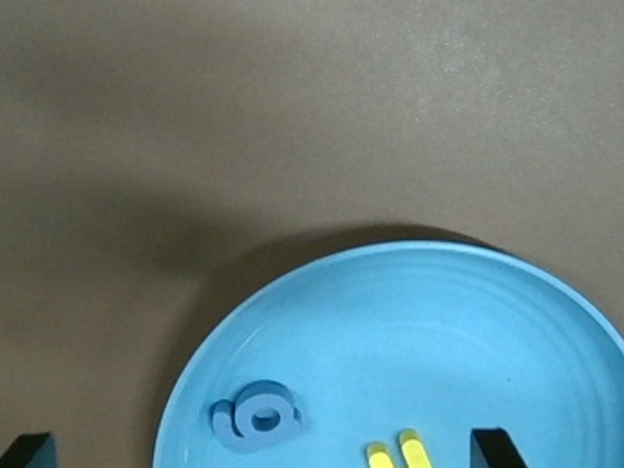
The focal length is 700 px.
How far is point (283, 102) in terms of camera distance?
0.857 ft

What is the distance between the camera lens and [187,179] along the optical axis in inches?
10.53

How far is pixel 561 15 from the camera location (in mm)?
257

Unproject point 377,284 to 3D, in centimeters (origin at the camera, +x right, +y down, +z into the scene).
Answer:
(2.5, 1.9, 27.4)

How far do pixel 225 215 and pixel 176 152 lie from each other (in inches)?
1.21

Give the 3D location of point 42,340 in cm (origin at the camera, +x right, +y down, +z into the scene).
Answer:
(-10.7, 4.2, 28.2)

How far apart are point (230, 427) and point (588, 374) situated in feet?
0.476

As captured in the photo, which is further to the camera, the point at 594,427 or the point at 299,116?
the point at 594,427

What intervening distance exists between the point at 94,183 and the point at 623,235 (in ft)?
0.684

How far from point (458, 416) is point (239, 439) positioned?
0.090 m

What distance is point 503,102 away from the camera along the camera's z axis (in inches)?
10.41

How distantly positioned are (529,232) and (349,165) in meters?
0.076

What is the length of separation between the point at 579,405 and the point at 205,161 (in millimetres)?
181

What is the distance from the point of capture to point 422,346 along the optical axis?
0.934ft

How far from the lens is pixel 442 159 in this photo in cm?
26.9

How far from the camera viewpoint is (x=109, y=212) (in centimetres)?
26.9

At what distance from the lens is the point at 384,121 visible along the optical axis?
0.265m

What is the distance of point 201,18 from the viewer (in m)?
0.252

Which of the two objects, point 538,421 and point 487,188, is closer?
point 487,188

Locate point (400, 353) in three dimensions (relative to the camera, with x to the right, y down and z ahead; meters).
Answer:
(0.036, 0.048, 0.285)

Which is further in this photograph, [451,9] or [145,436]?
[145,436]
